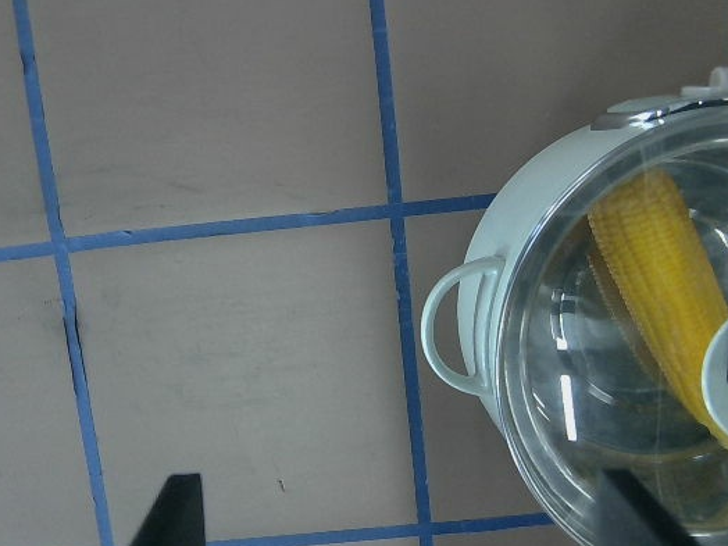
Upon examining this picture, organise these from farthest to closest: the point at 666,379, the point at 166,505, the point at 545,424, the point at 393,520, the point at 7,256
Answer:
the point at 393,520
the point at 7,256
the point at 666,379
the point at 545,424
the point at 166,505

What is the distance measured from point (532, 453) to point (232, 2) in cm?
33.8

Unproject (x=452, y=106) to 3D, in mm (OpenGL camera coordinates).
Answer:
(60, 114, -436)

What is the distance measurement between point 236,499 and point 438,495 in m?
0.150

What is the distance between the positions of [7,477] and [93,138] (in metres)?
0.263

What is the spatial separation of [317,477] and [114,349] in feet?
0.576

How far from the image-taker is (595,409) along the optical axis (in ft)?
1.382

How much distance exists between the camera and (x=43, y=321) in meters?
0.460

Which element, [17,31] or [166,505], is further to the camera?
[17,31]

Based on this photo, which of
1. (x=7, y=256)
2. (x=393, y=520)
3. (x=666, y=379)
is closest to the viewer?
(x=666, y=379)

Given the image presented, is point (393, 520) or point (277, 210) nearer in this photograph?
point (277, 210)

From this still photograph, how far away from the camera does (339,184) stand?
44.4 cm

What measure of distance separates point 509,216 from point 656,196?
79 mm

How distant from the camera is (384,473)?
1.571ft

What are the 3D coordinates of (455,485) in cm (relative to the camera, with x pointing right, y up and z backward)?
(6.7, -15.6, -48.0)

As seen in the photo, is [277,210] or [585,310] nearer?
[585,310]

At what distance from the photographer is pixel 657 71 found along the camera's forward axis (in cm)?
43.3

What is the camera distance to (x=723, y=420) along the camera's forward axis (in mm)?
294

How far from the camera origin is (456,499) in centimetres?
48.2

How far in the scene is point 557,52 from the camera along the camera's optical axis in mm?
430

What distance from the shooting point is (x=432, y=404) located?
0.470 m

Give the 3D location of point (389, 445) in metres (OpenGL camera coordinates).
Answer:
(0.019, -0.126, -0.475)

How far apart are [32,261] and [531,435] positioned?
1.165 feet
